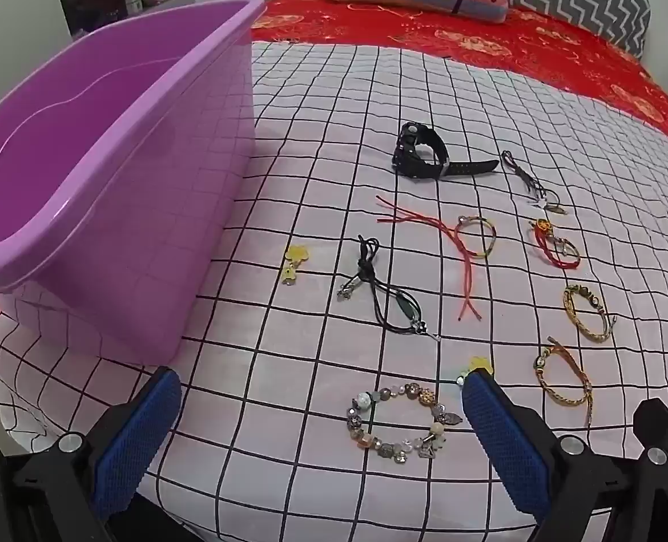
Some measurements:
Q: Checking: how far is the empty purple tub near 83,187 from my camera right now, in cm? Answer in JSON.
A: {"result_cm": 10.6}
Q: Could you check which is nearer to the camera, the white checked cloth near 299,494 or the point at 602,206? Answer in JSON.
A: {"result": "white checked cloth near 299,494"}
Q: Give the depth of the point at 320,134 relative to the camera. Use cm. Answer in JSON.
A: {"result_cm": 41.8}
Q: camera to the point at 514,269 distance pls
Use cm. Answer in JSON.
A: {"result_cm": 31.0}
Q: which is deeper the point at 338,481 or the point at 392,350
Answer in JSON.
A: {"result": "point at 392,350"}
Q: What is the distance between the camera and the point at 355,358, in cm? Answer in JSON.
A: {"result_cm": 25.9}
